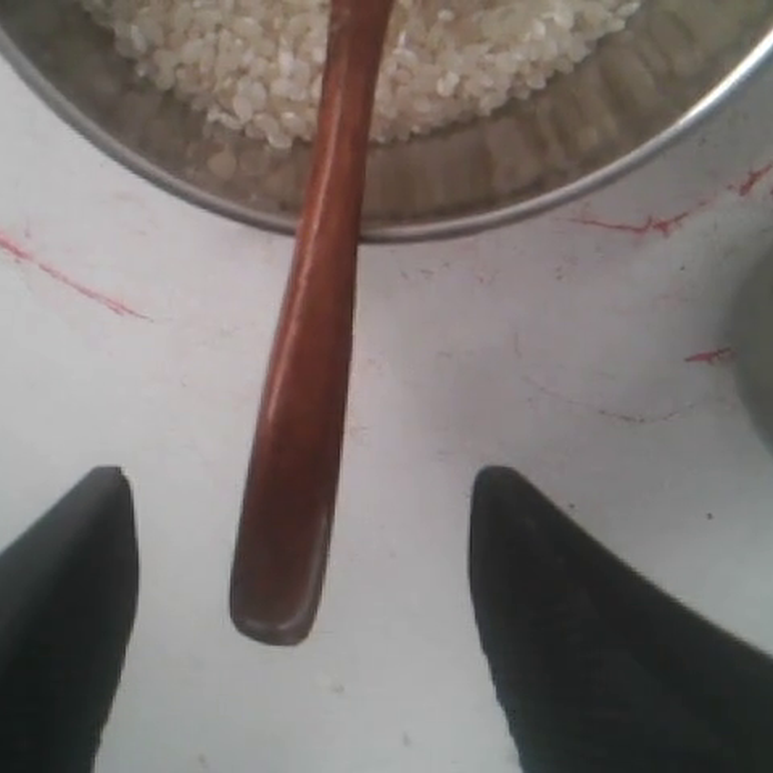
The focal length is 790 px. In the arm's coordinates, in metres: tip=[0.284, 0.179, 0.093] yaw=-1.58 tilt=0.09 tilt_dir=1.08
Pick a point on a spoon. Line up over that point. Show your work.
Spoon: at (300, 403)
Spot straight below the gripper: (307, 541)
Gap right in the picture ≈ -0.002 m
Gap up in the picture ≈ 0.024 m
Picture right, in the arm's axes = (cos(yaw), sin(yaw)) = (cos(-1.58), sin(-1.58)) = (-0.009, -1.000)
Picture up, in the arm's axes = (-sin(yaw), cos(yaw)) = (1.000, -0.009)
Move = gap right × picture right + gap up × picture up = -0.002 × (-0.009, -1.000) + 0.024 × (1.000, -0.009) = (0.024, 0.002) m
New position = tip + move = (0.284, 0.179) + (0.024, 0.002) = (0.308, 0.181) m
Length of the move = √(0.024² + 0.002²) = 0.024 m
Already lined up (within 0.02 m)? 0.024 ≥ 0.02, so no
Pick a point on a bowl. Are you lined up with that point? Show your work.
Bowl: at (425, 210)
Spot straight below the gripper: (307, 541)
Gap right in the picture ≈ 0.018 m
Gap up in the picture ≈ 0.051 m
Picture right, in the arm's axes = (cos(yaw), sin(yaw)) = (cos(-1.58), sin(-1.58)) = (-0.009, -1.000)
Picture up, in the arm's axes = (-sin(yaw), cos(yaw)) = (1.000, -0.009)
Move = gap right × picture right + gap up × picture up = 0.018 × (-0.009, -1.000) + 0.051 × (1.000, -0.009) = (0.051, -0.018) m
New position = tip + move = (0.284, 0.179) + (0.051, -0.018) = (0.335, 0.161) m
Length of the move = √(0.051² + (-0.018)²) = 0.054 m
Lined up (within 0.02 m)? 0.054 ≥ 0.02, so no
